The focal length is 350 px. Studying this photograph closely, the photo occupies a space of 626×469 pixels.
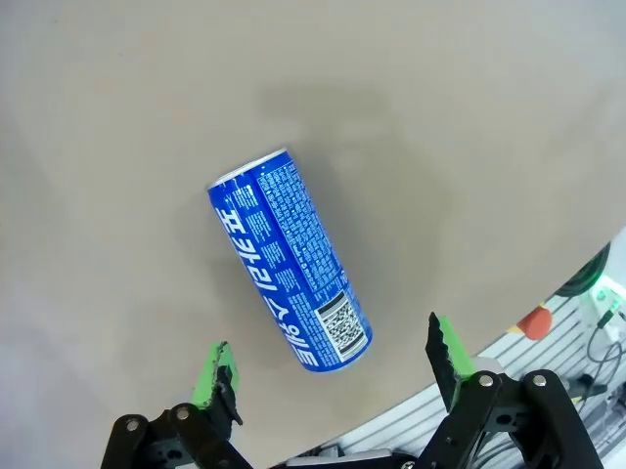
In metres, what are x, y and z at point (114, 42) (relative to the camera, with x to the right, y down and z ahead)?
(-0.136, -0.136, 0.188)

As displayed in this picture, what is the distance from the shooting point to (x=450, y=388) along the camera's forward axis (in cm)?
11.0

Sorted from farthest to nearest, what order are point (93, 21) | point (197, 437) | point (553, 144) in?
point (553, 144) → point (93, 21) → point (197, 437)

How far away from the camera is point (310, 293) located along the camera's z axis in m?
0.19

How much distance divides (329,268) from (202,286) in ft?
0.32

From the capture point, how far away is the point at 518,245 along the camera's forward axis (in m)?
0.25

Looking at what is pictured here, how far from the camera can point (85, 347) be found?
0.812 ft

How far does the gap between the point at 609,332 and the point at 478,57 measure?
514 millimetres

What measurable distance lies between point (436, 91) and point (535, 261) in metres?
0.16

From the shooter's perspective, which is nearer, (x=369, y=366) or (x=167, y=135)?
(x=167, y=135)

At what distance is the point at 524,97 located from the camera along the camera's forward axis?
21.8cm

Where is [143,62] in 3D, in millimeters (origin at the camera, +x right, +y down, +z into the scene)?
(-112, -118, 194)

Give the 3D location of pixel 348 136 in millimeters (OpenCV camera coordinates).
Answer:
(22, -67, 220)

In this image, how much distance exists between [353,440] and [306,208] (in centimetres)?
42.2

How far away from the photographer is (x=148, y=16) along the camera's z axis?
0.607ft

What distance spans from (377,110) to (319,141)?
4.3 cm

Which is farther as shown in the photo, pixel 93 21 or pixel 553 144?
pixel 553 144

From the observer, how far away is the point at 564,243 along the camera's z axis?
25.4cm

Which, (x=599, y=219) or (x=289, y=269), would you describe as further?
(x=599, y=219)

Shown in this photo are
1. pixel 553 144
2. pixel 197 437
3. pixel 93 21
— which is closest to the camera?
pixel 197 437

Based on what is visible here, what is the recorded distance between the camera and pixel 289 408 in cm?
27.6

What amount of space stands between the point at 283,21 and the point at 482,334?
11.18 inches

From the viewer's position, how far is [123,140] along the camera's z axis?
0.681 feet
